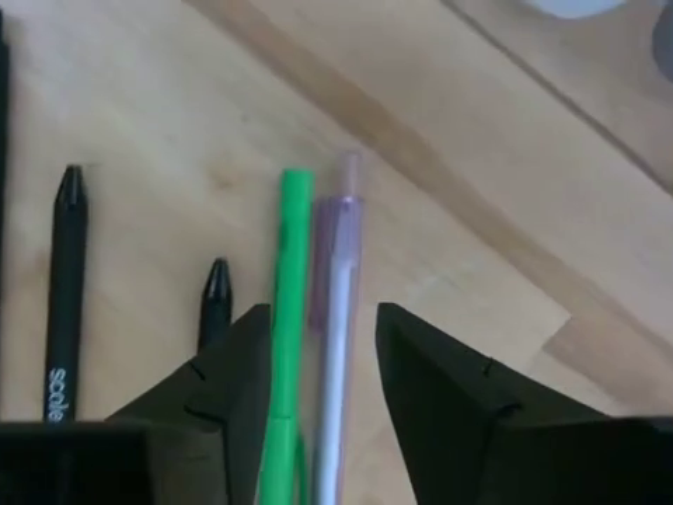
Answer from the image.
To face the green marker @ column 297, row 180 head-on, the hand should translate 0.3 inches left and 1.1 inches up.
The forward offset of the green marker @ column 297, row 180 from the gripper's fingertips along the gripper's axis is 1.5 inches.
The distance from the fingertips to the dark pen @ column 216, row 306 is 1.7 inches.
